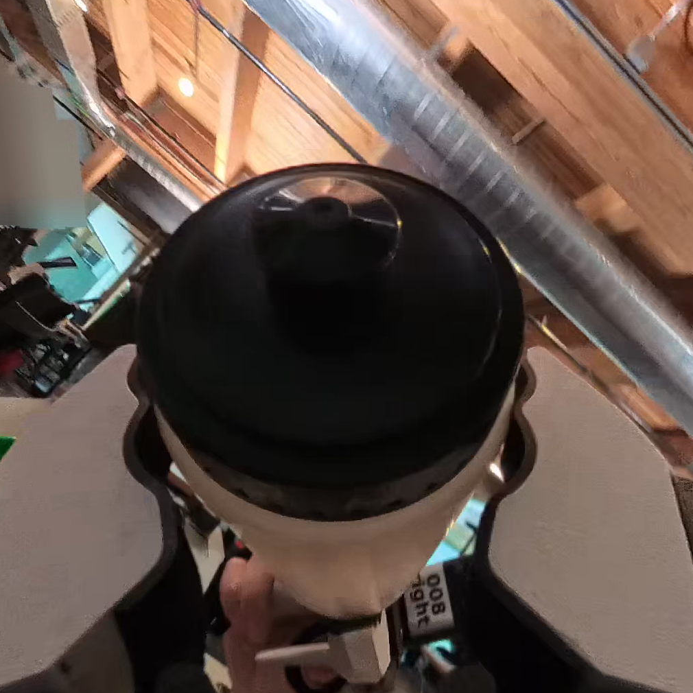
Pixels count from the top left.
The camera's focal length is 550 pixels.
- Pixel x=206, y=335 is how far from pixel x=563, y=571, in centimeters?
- Approximately 6 cm.
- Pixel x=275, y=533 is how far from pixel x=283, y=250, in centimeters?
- Approximately 5 cm.
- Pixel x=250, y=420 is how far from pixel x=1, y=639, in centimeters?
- Approximately 4 cm.
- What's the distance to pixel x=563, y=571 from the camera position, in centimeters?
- Around 7 cm.
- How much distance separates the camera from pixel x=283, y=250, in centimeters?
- 9 cm, roughly.
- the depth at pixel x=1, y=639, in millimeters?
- It's 60 mm away.
